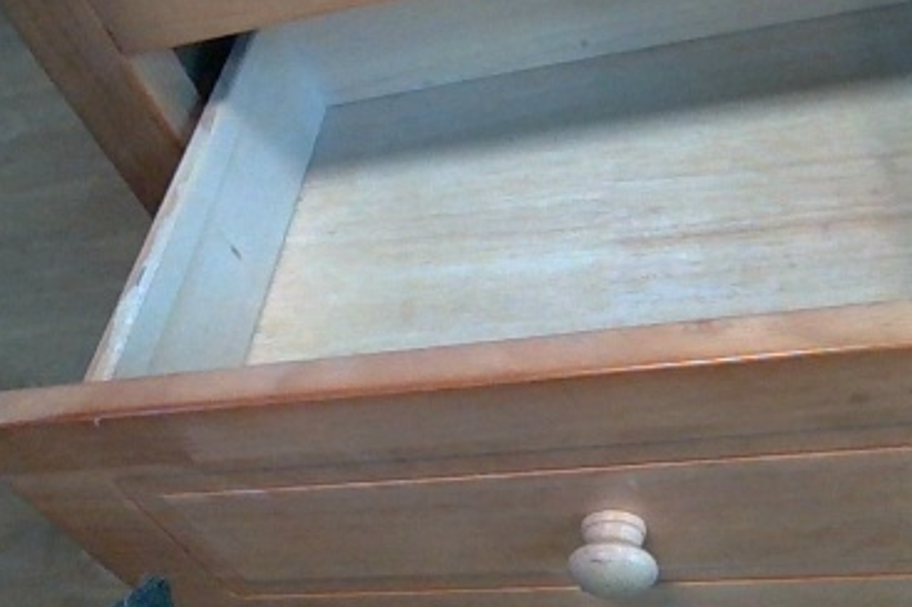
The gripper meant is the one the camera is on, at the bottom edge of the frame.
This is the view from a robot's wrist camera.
The left/right gap between the gripper fingers and the drawer @ (682, 210) measures 7 centimeters right.
Only counting the approach direction, the drawer @ (682, 210) is forward of the fingertip plane by 31 centimeters.
